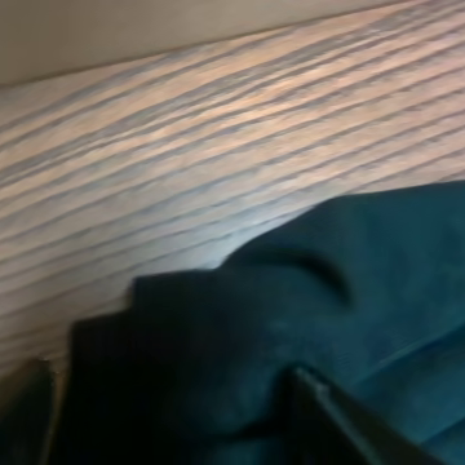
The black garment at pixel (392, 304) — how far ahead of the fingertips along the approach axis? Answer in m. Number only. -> 0.027
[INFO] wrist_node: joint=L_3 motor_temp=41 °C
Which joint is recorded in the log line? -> The log line records the joint as L_3.
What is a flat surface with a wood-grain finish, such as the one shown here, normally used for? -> Such a surface is normally used as a tabletop or a floor that supports objects.
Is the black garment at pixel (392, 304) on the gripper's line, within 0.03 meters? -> no
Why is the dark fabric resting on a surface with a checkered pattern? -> The surface does not have a checkered pattern; it has a wood-grain pattern of dark streaks.
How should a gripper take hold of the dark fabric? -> It should pinch a raised fold of the fabric gently and lift it slowly to avoid snagging.
